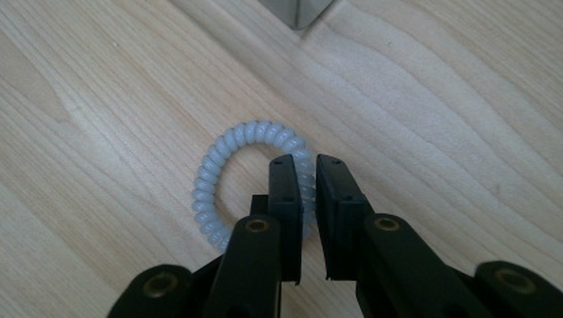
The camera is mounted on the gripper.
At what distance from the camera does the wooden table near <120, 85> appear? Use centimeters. Close to 12.5 centimeters.
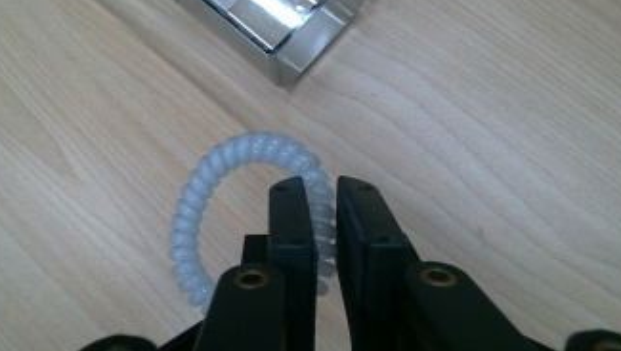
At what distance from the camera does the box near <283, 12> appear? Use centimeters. Close to 19.8 centimeters.
